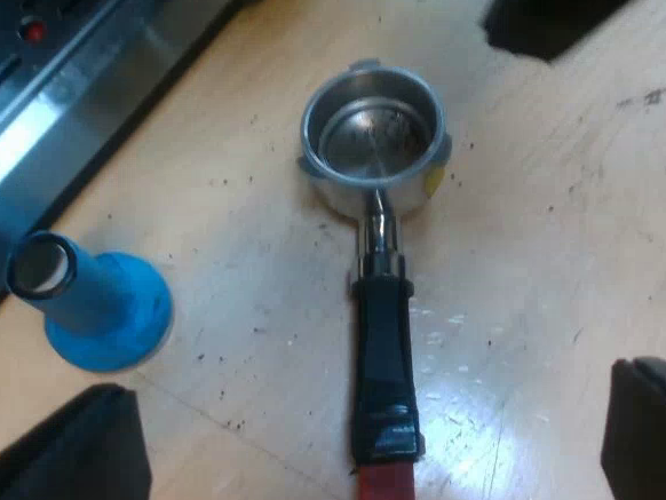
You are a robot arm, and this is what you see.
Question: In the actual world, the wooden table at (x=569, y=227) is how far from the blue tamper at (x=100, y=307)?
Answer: 19.7cm.

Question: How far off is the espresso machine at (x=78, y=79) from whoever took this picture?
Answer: 28.0cm.

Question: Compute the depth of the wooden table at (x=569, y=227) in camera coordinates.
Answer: 30.3cm.

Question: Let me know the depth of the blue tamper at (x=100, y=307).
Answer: 25.6cm.

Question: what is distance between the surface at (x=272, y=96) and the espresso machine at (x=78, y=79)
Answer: 8.9cm.

